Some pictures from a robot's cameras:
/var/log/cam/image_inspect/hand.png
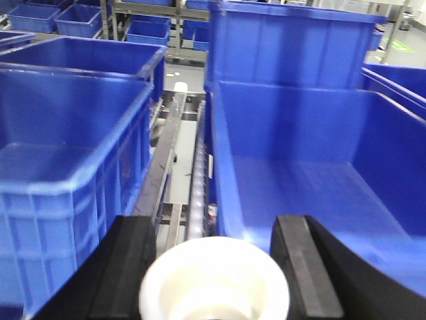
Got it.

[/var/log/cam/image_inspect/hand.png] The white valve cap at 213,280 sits 3.7 inches from the camera.
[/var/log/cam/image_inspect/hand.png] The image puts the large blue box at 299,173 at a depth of 27.7 inches.
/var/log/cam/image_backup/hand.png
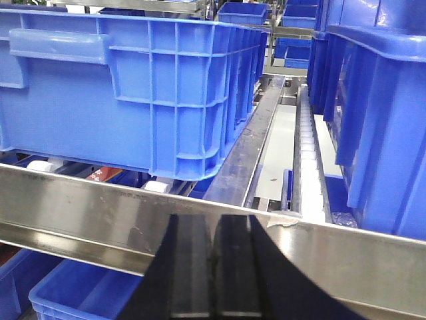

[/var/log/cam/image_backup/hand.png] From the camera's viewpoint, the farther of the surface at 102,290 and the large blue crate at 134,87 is the surface at 102,290.
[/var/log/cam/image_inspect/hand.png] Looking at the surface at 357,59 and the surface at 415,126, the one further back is the surface at 357,59.
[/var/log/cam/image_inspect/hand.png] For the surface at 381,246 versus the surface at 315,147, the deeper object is the surface at 315,147.
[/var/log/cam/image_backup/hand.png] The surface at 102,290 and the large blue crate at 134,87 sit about 26.6 inches from each other.
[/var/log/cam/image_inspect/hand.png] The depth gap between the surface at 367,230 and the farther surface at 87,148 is 6.5 inches.
